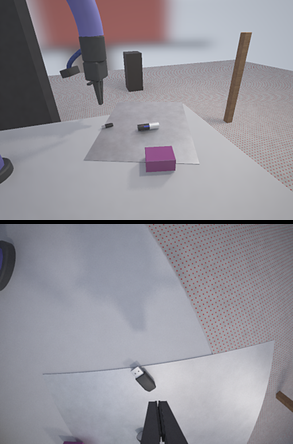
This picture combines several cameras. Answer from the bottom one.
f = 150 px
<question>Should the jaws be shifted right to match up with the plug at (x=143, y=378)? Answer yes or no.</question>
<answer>No.</answer>
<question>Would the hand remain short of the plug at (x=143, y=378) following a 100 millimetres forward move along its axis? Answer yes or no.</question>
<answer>No.</answer>
